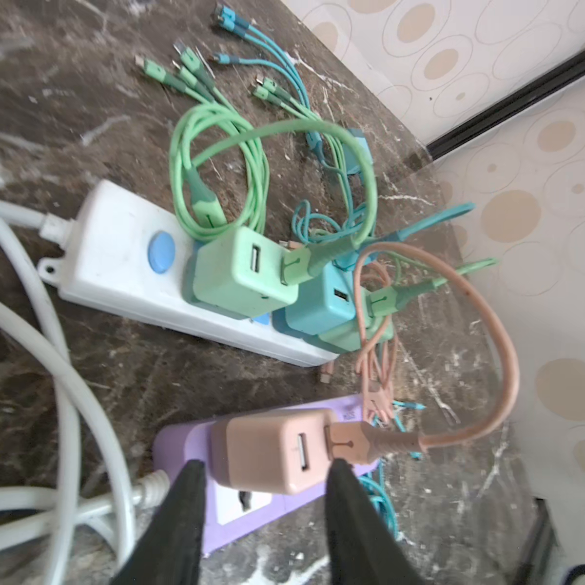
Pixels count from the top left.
From the fingertips, how would one move along the gripper's axes to arrive at the white power strip at (x=105, y=277)? Reply in plain English.
About 6.8 cm to the left, 3.0 cm up and 6.9 cm forward.
For the plug at (x=270, y=449), what's the left/right correction for the gripper? Reply in plain English.
I'd say 0.3 cm to the right.
How far ahead of the fingertips, in the direction they point, is the plug at (x=270, y=449)? Reply in plain English.
Approximately 2.6 cm.
